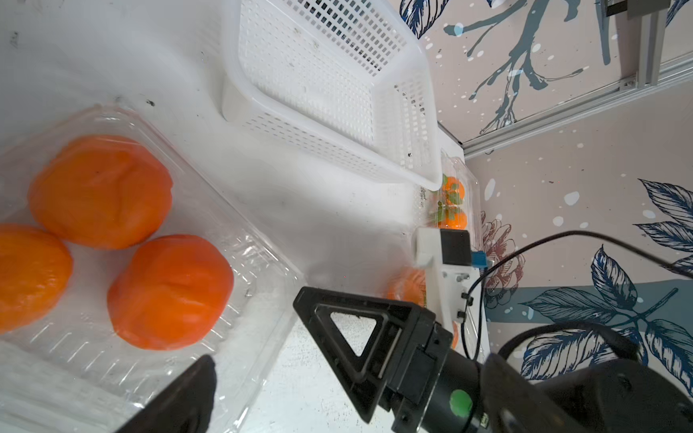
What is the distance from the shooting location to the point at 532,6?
1.611 feet

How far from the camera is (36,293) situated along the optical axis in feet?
0.462

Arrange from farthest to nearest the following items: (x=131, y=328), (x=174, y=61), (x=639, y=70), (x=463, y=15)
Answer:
(x=639, y=70) > (x=463, y=15) > (x=174, y=61) > (x=131, y=328)

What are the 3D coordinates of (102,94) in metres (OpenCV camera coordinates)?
(-0.203, -0.095, 0.224)

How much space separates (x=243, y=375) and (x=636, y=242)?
794 mm

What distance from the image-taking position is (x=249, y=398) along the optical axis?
0.865 feet

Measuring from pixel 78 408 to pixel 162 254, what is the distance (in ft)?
0.382

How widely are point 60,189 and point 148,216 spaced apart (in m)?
0.044

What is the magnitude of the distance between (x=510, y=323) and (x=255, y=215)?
29.34 inches

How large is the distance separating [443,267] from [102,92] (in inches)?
12.33

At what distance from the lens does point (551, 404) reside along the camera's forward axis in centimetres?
7.1

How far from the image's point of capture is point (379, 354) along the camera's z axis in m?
0.162

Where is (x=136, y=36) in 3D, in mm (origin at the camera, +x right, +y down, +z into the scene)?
(-196, -157, 250)

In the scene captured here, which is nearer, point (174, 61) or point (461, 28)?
point (174, 61)

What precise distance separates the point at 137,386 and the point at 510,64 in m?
0.802

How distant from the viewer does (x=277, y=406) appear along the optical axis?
281 mm

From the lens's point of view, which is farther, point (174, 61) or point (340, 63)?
point (340, 63)

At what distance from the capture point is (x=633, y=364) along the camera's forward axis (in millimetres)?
135

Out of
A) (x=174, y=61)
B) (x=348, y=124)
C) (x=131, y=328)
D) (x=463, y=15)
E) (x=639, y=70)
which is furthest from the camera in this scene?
(x=639, y=70)

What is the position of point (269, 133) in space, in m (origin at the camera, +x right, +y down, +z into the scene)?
(-0.086, -0.086, 0.298)

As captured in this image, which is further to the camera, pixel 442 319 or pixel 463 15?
pixel 463 15

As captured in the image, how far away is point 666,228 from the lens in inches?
21.59

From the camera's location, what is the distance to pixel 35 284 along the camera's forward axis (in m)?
0.140
